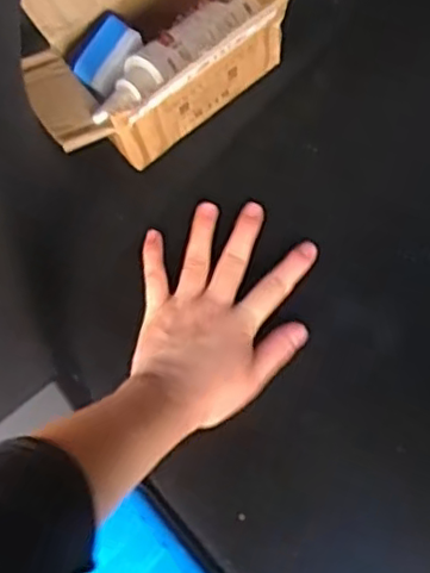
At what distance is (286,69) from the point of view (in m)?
0.574

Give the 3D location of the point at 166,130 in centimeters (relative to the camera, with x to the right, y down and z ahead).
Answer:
(-3.7, -11.8, 54.6)

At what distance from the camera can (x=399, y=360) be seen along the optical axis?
549 millimetres

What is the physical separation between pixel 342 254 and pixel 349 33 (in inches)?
6.90

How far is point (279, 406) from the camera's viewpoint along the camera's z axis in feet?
1.791

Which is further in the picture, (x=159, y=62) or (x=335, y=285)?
(x=335, y=285)

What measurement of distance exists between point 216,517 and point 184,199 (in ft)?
0.790

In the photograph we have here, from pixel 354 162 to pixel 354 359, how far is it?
15.3cm

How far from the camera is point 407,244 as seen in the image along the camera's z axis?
551mm

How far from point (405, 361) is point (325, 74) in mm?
234

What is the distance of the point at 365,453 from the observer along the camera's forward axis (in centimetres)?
54.8

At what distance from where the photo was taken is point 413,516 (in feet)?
1.787

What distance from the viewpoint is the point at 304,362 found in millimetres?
549

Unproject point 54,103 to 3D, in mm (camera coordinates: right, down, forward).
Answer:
(-105, -120, 475)

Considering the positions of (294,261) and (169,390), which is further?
(294,261)

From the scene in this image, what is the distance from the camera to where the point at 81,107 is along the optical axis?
1.597 feet

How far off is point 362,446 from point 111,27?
0.353 meters

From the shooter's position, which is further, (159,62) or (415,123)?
(415,123)

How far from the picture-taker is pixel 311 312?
553mm

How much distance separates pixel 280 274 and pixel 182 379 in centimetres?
11.3

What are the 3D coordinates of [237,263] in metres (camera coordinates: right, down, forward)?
(0.018, -0.017, 0.553)
